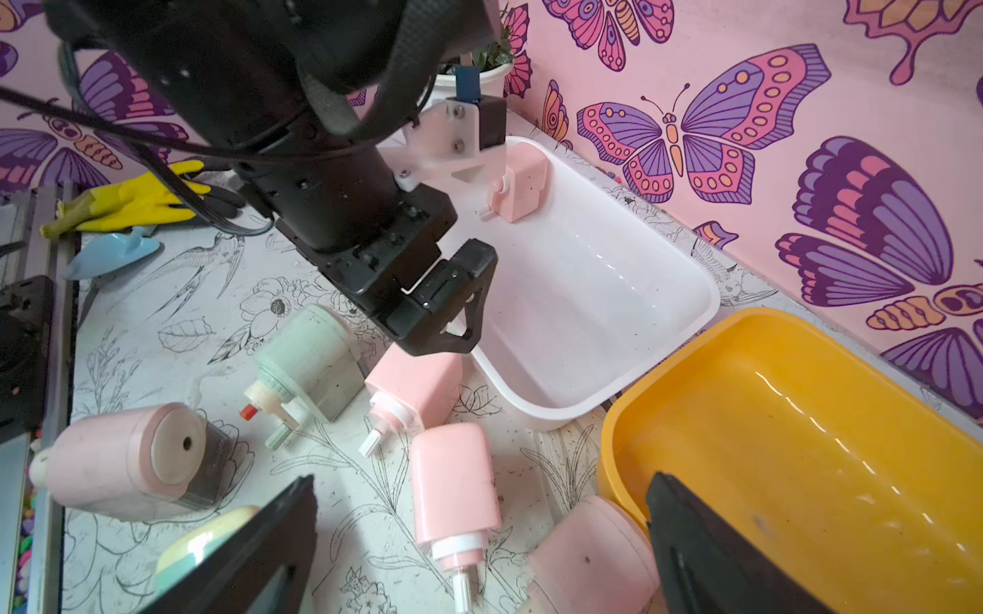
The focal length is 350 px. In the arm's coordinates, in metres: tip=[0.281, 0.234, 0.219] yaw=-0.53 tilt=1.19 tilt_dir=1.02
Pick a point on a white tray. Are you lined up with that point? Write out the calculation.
White tray: at (599, 297)
Spot straight below the gripper: (469, 579)
Error right in the picture ≈ 0.145 m
Error up in the picture ≈ 0.257 m
Picture right, in the arm's axes = (cos(yaw), sin(yaw)) = (cos(-0.53), sin(-0.53)) = (0.863, -0.506)
Picture up, in the arm's axes = (-sin(yaw), cos(yaw)) = (0.506, 0.863)
Move = error right · picture right + error up · picture up = 0.145 · (0.863, -0.506) + 0.257 · (0.506, 0.863) = (0.255, 0.148) m
Target = tip + move = (0.281, 0.234) + (0.255, 0.148) = (0.536, 0.382) m
Distance to move = √(0.255² + 0.148²) = 0.295 m
Lined up (within 0.02 m)? 0.295 ≥ 0.02, so no
